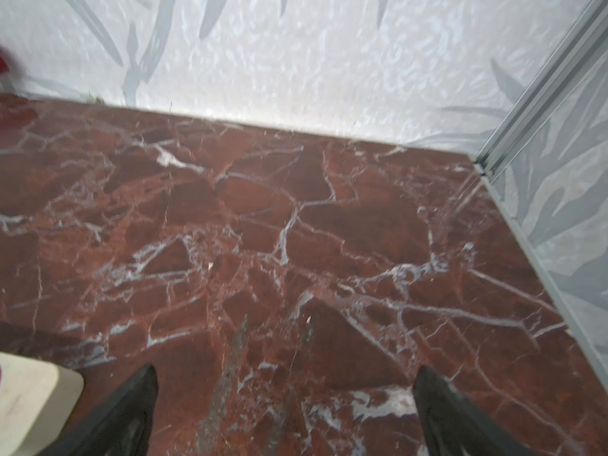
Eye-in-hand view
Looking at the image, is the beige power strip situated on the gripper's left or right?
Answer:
The beige power strip? left.
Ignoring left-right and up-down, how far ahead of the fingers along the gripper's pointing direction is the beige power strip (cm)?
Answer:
Roughly 2.7 centimetres.
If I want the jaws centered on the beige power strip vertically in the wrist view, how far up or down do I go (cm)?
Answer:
6.0 centimetres down in the wrist view.
